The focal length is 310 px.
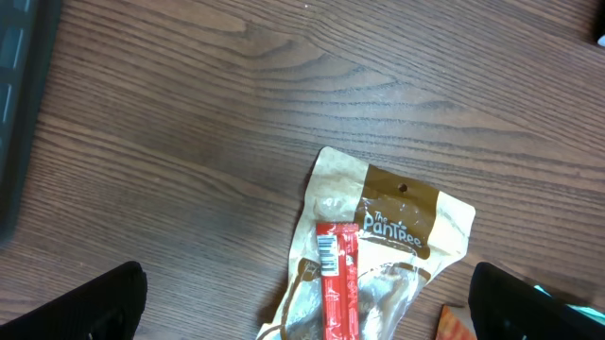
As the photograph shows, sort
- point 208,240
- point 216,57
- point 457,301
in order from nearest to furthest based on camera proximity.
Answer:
point 216,57, point 208,240, point 457,301

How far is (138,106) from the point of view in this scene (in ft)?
0.817

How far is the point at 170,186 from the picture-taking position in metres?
0.261

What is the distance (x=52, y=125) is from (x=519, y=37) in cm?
39.6

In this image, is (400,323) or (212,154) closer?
(212,154)

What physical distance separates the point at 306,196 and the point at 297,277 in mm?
73

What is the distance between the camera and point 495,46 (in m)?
0.258

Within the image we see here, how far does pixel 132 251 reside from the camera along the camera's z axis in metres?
0.268

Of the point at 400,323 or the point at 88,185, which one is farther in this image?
the point at 400,323

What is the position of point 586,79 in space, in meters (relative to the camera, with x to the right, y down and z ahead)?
(0.248, -0.080, 0.267)

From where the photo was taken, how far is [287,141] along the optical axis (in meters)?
0.260

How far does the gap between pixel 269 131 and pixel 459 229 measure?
0.189 meters

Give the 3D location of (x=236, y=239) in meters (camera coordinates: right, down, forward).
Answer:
(-0.059, 0.060, 0.271)

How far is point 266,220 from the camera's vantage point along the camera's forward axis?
0.270 m

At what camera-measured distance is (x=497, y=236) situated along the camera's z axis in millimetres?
286

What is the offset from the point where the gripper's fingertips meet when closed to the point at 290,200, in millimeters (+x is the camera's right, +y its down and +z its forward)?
(-10, -8, 173)

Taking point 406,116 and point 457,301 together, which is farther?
point 457,301

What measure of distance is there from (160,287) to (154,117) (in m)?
0.151

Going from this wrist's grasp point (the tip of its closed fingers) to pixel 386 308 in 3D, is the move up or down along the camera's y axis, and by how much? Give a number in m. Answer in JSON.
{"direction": "down", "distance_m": 0.084}

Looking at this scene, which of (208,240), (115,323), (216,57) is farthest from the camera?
(208,240)

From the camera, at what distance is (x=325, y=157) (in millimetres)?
261

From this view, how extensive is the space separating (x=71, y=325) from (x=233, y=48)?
0.734 ft

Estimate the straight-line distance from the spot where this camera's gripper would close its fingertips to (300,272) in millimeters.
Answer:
181

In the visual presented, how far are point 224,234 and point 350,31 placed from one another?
7.95 inches

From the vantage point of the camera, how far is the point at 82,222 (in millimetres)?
262

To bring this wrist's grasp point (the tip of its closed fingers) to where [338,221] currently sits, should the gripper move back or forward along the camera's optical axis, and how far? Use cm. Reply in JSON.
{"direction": "forward", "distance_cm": 15.2}

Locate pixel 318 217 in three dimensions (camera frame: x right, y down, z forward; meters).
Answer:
(0.012, 0.038, 0.252)
